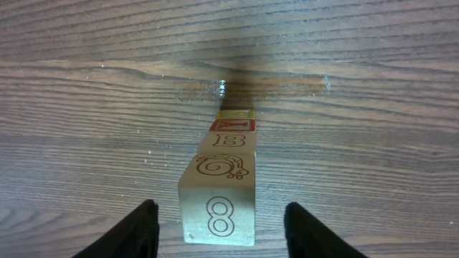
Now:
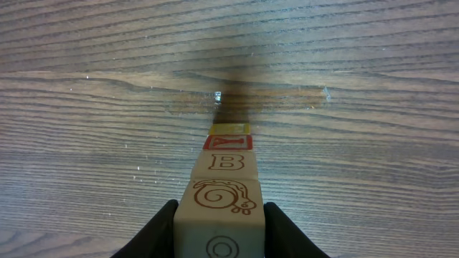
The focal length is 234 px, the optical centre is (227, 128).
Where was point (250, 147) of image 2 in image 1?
[252, 129]
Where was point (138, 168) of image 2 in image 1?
[149, 152]
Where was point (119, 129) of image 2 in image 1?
[132, 115]
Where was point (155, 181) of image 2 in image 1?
[165, 164]
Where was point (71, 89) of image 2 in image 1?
[87, 78]
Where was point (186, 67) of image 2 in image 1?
[195, 56]
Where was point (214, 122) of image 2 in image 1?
[221, 108]
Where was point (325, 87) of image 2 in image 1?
[325, 76]
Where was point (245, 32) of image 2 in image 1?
[251, 23]
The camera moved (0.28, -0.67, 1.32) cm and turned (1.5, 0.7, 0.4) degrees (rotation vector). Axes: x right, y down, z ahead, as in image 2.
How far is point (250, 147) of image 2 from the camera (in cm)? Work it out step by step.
Match in image 1: (252, 129)
Lens distortion: small
Without the rotation = (252, 129) rotated by (-1.5, -0.7, -0.4) degrees = (249, 135)
Parallax in y = 135 - 147 = -12 px
Pixels from centre = 135 - 128 = 7 px
Depth = (focal length * move down - pixels from centre * move ahead) / parallax = (234 * (-0.67) - 7 * 1.32) / (-12) = (-156.78 - 9.24) / (-12) = -166.02 / (-12) = 13.8 cm
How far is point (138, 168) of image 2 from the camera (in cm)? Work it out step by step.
Match in image 1: (149, 152)
Lens distortion: small
Without the rotation = (149, 152) rotated by (-1.5, -0.7, -0.4) degrees = (146, 159)
Parallax in y = 159 - 168 = -9 px, too small to triangulate
Depth: about 21.0 cm
